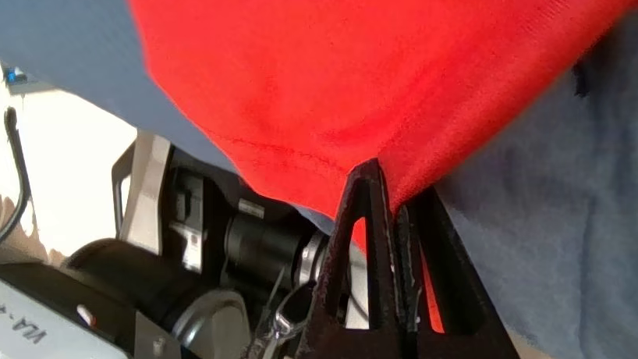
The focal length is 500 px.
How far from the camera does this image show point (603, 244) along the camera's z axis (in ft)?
0.486

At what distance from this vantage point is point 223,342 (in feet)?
1.695

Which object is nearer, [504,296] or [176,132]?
[504,296]

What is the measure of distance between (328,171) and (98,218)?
1.303m

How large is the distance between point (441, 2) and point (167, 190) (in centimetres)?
69.8

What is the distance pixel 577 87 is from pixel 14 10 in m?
0.270

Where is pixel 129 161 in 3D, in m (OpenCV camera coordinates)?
(-0.303, -0.029, 0.815)

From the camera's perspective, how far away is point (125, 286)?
494mm

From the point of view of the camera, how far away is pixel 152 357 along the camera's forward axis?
0.392 metres

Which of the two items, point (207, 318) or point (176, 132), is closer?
point (176, 132)

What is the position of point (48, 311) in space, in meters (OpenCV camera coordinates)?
(-0.227, 0.111, 0.426)

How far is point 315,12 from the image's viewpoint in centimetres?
14.8

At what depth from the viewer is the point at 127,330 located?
0.416 m

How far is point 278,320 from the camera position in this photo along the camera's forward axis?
1.468 feet

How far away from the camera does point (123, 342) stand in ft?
1.325

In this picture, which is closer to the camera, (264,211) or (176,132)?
(176,132)

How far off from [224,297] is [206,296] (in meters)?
0.021

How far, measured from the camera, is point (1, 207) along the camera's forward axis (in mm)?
1533

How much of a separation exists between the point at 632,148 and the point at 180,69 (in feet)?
0.476

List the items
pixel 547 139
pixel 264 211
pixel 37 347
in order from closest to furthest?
pixel 547 139
pixel 37 347
pixel 264 211

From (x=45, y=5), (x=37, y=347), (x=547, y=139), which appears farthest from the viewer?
(x=37, y=347)

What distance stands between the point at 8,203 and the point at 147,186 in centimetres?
98.1

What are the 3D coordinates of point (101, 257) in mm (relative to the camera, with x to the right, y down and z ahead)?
(-230, 83, 537)
